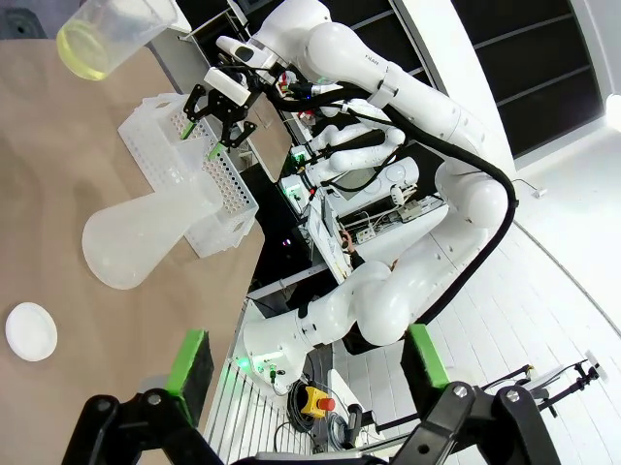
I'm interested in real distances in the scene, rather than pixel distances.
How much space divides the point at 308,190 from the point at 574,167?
3842mm

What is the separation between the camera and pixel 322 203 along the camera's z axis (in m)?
2.327

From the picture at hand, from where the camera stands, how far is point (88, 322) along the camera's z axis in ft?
1.042

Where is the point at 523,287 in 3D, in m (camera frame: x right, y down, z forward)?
(1.917, 0.429, 2.725)

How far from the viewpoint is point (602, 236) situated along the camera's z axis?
2494 mm

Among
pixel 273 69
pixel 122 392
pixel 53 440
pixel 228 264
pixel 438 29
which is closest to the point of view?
pixel 53 440

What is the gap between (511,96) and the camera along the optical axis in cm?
384.1

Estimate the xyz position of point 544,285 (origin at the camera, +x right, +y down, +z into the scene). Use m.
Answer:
(2.066, 0.404, 2.585)

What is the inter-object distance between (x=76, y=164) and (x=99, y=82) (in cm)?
21.0

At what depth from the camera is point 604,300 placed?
200.8 centimetres

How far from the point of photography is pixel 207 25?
3.821m

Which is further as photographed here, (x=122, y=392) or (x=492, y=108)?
(x=492, y=108)

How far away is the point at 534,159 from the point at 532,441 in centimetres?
522.7

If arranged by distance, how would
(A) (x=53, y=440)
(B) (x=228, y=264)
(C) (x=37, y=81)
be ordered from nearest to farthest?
(A) (x=53, y=440) → (C) (x=37, y=81) → (B) (x=228, y=264)

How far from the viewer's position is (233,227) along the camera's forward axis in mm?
678

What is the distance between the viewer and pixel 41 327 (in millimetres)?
250

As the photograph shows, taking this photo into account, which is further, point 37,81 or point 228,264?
point 228,264

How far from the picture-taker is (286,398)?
876 millimetres

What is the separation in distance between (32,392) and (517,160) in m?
5.266

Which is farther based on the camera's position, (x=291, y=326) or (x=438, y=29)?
(x=438, y=29)

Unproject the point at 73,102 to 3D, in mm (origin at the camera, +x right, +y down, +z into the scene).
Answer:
(-351, -205, 413)

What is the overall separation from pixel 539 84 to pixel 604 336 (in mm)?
3548

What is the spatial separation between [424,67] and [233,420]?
14.222ft
